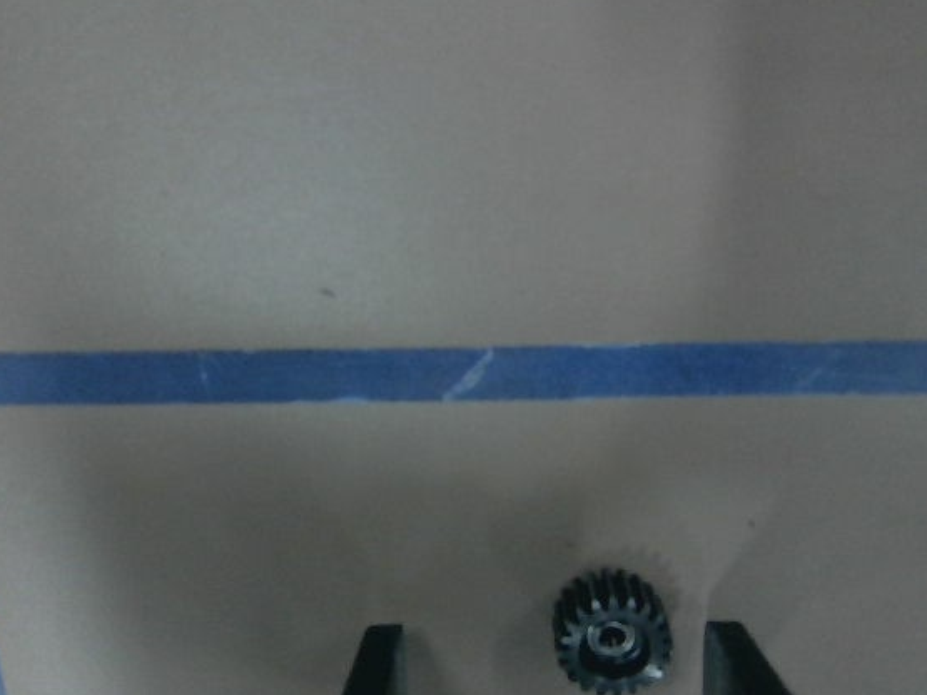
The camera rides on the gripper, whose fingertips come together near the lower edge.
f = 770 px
(1) how much left or right till im lined up with the small dark bearing gear at pixel (612, 627)
Solution: 0.4 inches to the right, more or less.
(2) State the up/down offset of the small dark bearing gear at pixel (612, 627) from the gripper's pointing line in the gripper's frame.
Solution: You need 0.5 inches up.
